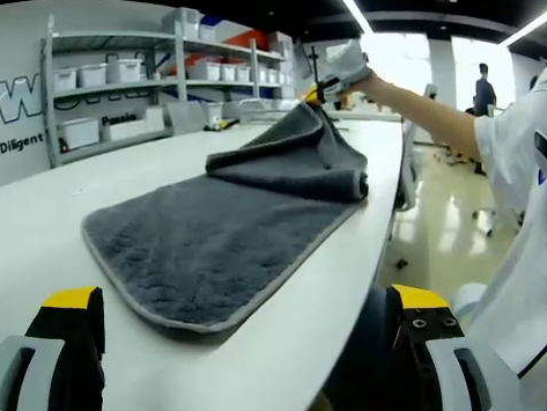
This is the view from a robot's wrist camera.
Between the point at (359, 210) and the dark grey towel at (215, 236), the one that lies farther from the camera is the point at (359, 210).
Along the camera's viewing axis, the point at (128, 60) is 177 cm out.
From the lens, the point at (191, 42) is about 242 cm away.
